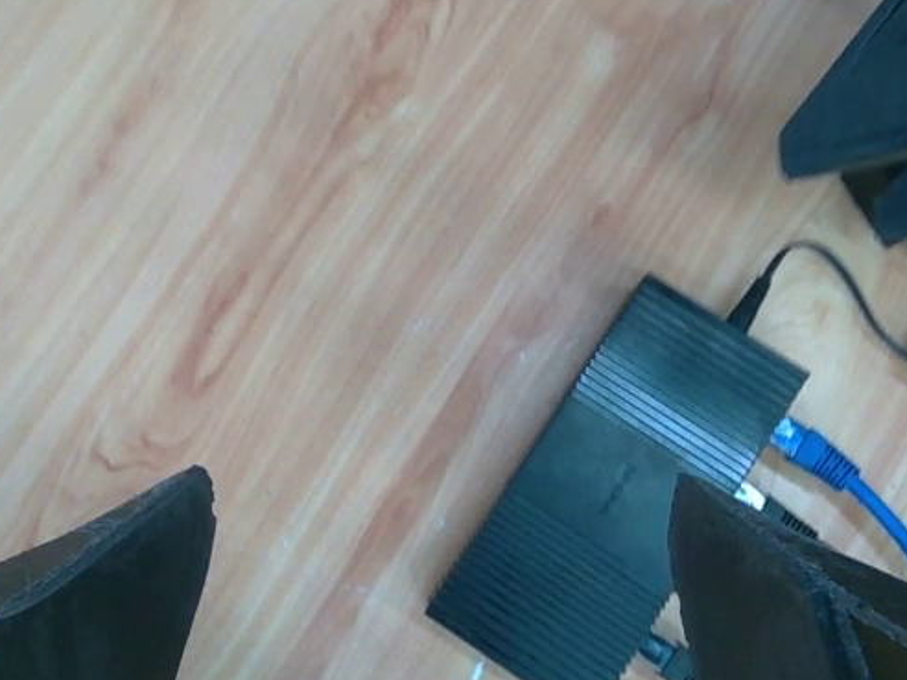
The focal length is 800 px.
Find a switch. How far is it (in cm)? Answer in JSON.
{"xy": [647, 483], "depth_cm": 26.4}
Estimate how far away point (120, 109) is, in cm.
31.8
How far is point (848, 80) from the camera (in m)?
0.185
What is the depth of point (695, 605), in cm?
13.2
